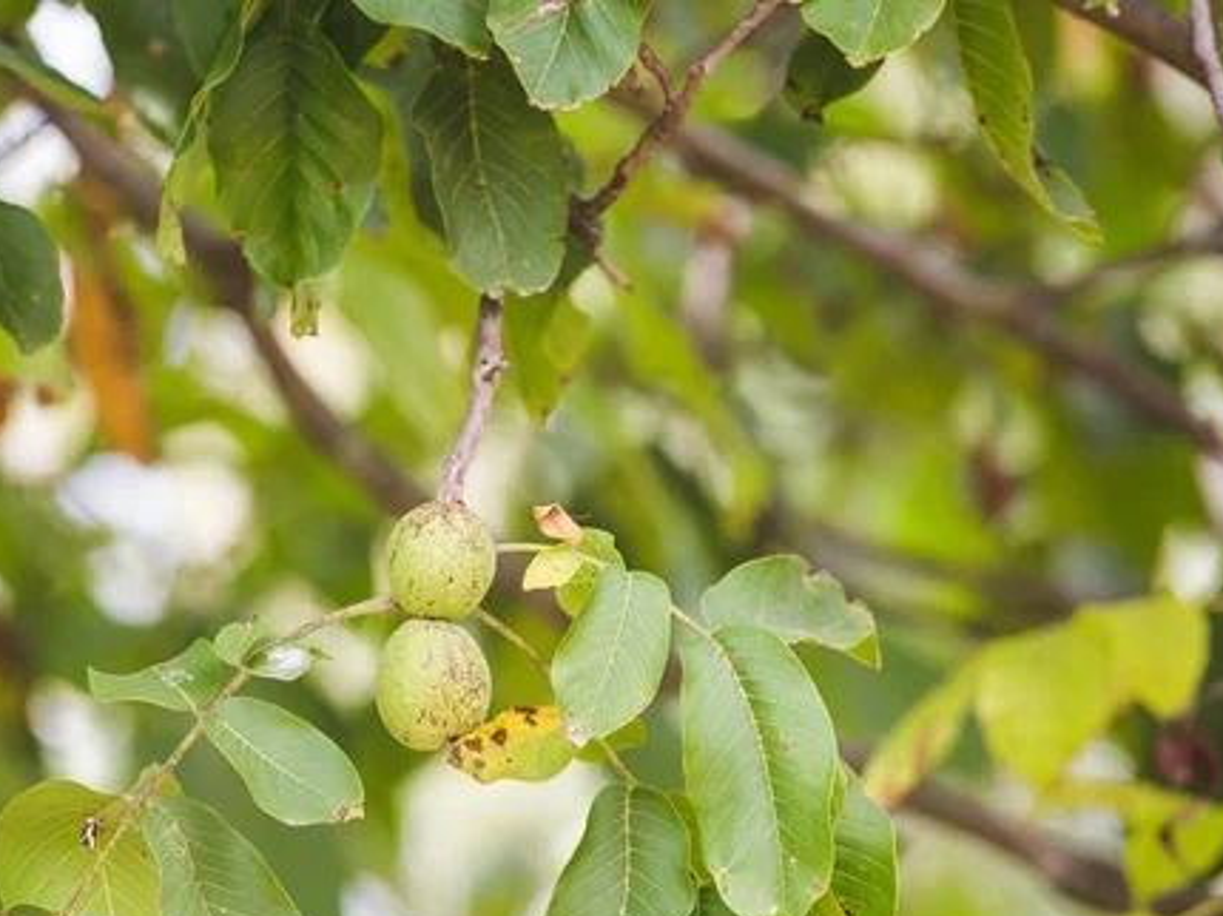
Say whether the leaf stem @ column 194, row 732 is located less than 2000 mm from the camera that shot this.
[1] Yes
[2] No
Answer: [1]
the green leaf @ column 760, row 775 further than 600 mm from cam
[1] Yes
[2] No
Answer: [1]
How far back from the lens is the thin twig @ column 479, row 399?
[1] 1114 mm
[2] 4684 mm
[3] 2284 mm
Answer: [1]
